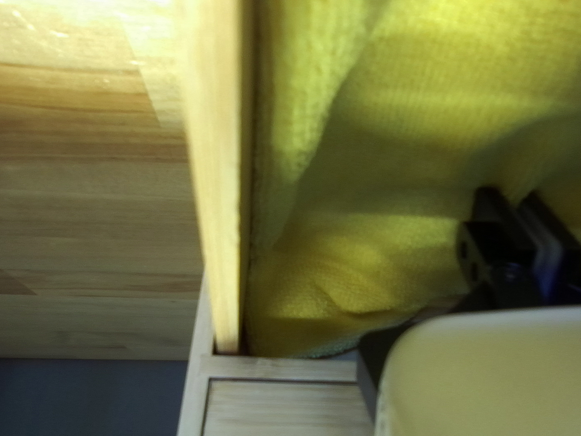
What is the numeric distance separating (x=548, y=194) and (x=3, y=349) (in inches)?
20.67

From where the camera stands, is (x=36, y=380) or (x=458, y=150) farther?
(x=36, y=380)

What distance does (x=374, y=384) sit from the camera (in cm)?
8.5

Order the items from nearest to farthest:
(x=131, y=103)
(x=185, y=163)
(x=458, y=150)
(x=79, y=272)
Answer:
1. (x=458, y=150)
2. (x=131, y=103)
3. (x=185, y=163)
4. (x=79, y=272)

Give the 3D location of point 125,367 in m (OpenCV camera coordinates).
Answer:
(-0.189, 0.172, 0.506)

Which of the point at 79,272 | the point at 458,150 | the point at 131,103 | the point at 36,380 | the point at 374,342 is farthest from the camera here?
the point at 36,380

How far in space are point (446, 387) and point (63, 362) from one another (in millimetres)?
547

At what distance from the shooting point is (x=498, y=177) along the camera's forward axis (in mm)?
139

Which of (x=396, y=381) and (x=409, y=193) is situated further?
(x=409, y=193)

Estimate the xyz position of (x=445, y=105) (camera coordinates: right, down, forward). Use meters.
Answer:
(0.045, -0.033, 0.121)

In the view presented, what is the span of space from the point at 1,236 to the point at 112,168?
10.5 cm

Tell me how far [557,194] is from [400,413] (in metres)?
0.120

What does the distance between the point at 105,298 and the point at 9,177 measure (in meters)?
0.149

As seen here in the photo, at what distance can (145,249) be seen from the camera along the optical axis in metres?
0.254

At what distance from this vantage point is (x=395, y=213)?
153mm

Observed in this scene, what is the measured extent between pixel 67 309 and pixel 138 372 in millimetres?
187

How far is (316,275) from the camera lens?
167 mm

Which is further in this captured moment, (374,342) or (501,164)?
(501,164)

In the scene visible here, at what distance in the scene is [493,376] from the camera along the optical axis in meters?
0.064

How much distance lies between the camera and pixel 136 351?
1.534ft

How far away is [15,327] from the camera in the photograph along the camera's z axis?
15.59 inches

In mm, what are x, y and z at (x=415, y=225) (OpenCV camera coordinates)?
(47, 3, 156)

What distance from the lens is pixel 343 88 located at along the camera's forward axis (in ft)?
0.386
